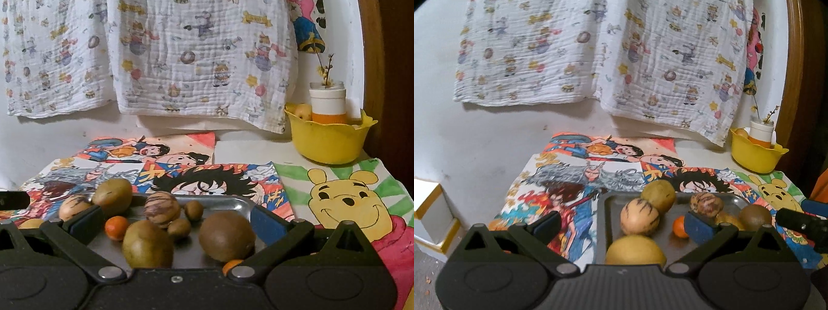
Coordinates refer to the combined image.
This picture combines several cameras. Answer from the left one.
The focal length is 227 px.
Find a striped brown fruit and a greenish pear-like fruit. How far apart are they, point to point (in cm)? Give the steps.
Striped brown fruit: at (162, 209), depth ~ 27.5 cm
Greenish pear-like fruit: at (149, 244), depth ~ 20.2 cm
Gap in the image plane ~ 1.9 cm
Depth gap = 27.5 - 20.2 = 7.3 cm
Total distance = sqrt(gap in the image plane**2 + depth gap**2) = sqrt(1.9**2 + 7.3**2) = 7.5 cm
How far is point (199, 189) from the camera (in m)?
0.382
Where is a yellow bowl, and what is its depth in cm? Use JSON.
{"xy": [326, 137], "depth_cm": 35.1}
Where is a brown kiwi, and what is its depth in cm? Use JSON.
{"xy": [226, 236], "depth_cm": 21.2}
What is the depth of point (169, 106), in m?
0.553
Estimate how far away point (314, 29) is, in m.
0.424
